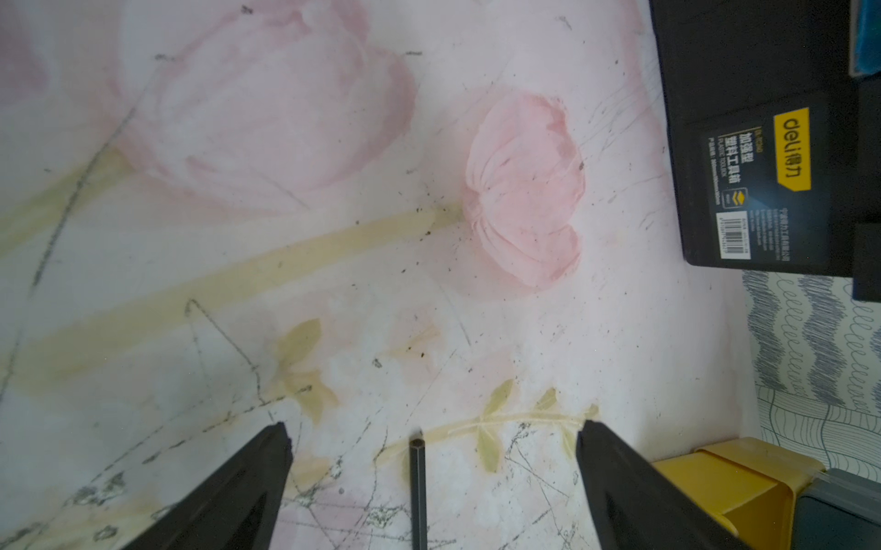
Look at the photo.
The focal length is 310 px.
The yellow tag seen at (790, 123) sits 31.0 centimetres from the gripper's fingertips.
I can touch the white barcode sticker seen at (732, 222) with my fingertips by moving 25.4 centimetres right, 0.2 centimetres up and 18.8 centimetres forward.
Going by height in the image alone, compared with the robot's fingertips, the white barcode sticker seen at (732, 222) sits higher.
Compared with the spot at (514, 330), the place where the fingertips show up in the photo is lower.
